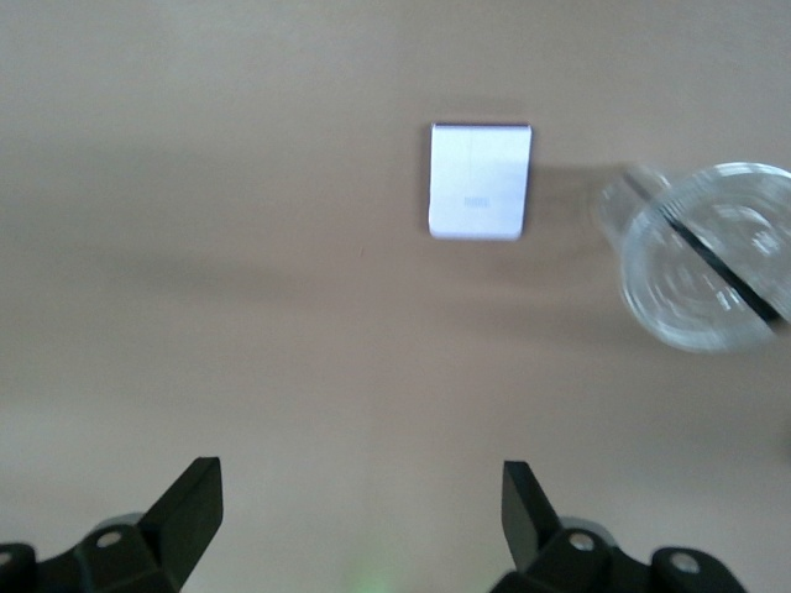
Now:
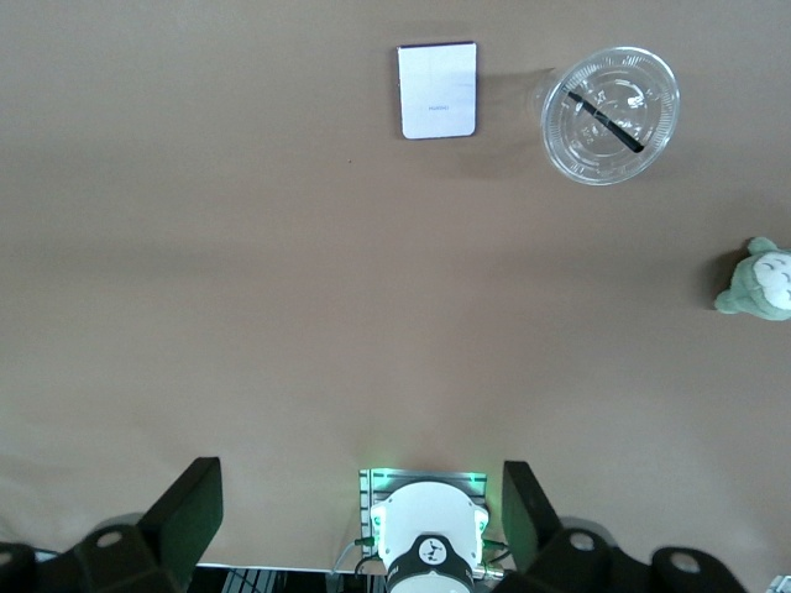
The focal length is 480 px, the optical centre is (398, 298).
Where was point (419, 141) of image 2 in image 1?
[449, 238]
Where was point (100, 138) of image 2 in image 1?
[65, 199]
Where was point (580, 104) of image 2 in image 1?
[683, 237]
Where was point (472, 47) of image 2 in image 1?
[526, 132]
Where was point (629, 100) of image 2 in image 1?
[758, 241]
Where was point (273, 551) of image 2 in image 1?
out of view
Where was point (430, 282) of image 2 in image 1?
[447, 401]
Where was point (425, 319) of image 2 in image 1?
[437, 442]
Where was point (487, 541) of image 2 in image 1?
out of view
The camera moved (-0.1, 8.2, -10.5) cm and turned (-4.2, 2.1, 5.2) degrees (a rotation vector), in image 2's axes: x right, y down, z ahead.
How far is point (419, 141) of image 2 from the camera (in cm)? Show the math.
Same point in image 1: (449, 238)
Lens distortion: small
Corrected for the turn = (449, 238) rotated by (4.2, -2.1, -5.2) degrees = (425, 199)
Disparity in y = 199 - 141 = 58 px
Pixels from centre = 199 - 298 = -99 px
Depth = (focal length * move down - pixels from centre * move ahead) / disparity = (480 * 8.2 - (-99) * (-10.5)) / 58 = (3936 - 1039.5) / 58 = 2896.5 / 58 = 49.9 cm
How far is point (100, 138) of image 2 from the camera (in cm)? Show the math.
Same point in image 1: (65, 199)
Lens distortion: small
Corrected for the turn = (65, 199) rotated by (4.2, -2.1, -5.2) degrees = (23, 192)
Disparity in x = 23 - 100 = -77 px
Pixels from centre = 23 - 398 = -375 px
Depth = (focal length * move right - pixels from centre * move ahead) / disparity = (480 * (-0.1) - (-375) * (-10.5)) / (-77) = (-48 - 3937.5) / (-77) = -3985.5 / (-77) = 51.8 cm
